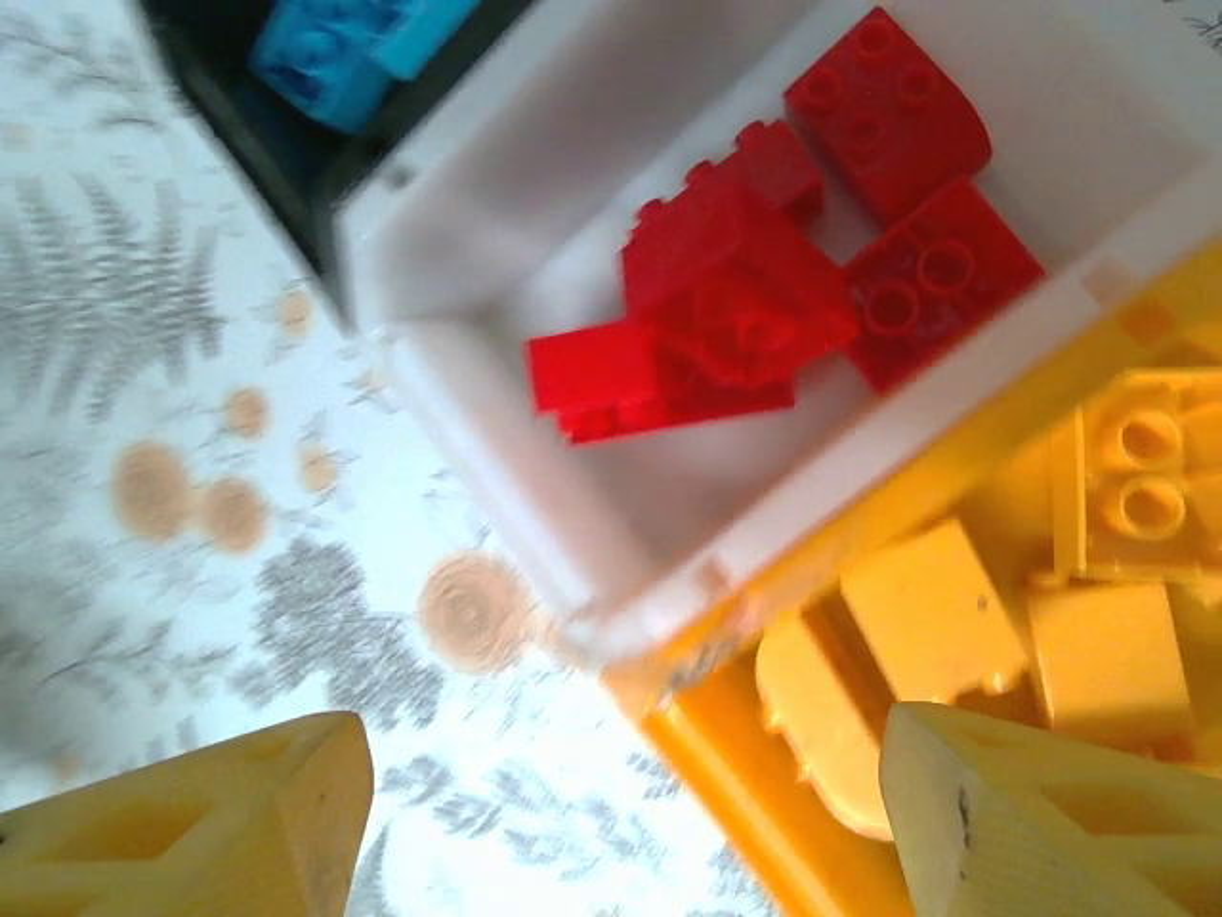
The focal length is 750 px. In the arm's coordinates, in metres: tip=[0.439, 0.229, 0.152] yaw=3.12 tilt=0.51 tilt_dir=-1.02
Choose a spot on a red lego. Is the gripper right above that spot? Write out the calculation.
Red lego: at (875, 106)
Spot straight below the gripper: (707, 630)
Error right in the image: about 0.035 m
Error up in the image: about 0.122 m
Image right, in the arm's axes = (cos(yaw), sin(yaw)) = (cos(3.12), sin(3.12)) = (-1.000, 0.022)
Image up, in the arm's axes = (-sin(yaw), cos(yaw)) = (-0.022, -1.000)
Move = error right * image right + error up * image up = 0.035 * (-1.000, 0.022) + 0.122 * (-0.022, -1.000) = (-0.038, -0.121) m
Goal = tip + move = (0.439, 0.229) + (-0.038, -0.121) = (0.401, 0.108) m
Distance to move = sqrt((-0.038)^2 + (-0.121)^2) = 0.127 m
Lined up (within 0.02 m)? 0.127 >= 0.02, so no
